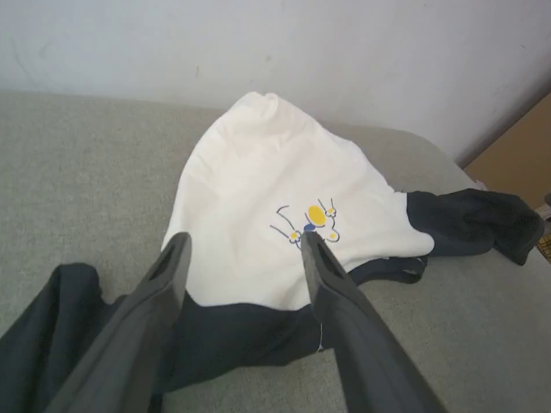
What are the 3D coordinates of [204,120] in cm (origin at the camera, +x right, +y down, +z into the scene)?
(-9.5, -11.5, 37.6)

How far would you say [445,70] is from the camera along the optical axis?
70.9cm

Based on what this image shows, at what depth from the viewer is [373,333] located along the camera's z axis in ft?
0.218

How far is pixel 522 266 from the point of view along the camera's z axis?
43.5 cm

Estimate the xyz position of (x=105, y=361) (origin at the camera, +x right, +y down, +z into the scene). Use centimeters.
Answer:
(-3.4, 3.1, 5.5)

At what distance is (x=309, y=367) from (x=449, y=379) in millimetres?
151

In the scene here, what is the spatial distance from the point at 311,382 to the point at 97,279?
17.3 cm

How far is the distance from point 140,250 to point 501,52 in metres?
0.941

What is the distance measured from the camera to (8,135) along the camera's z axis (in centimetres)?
24.8

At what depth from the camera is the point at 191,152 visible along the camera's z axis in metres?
0.320

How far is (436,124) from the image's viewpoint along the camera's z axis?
0.878 m

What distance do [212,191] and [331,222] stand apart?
13.2 centimetres

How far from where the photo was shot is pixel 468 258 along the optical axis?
0.391 meters

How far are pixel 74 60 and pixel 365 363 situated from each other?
53.7cm

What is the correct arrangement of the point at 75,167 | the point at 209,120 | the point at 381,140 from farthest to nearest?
the point at 381,140 > the point at 209,120 > the point at 75,167

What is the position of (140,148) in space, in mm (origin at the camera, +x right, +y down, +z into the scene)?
(-145, -62, 296)

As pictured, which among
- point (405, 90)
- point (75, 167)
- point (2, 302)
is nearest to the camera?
point (2, 302)

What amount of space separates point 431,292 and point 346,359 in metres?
0.301

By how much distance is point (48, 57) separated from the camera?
1.276 feet

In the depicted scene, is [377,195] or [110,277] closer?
[110,277]

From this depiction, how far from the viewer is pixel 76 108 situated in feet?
1.012

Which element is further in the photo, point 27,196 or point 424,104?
point 424,104
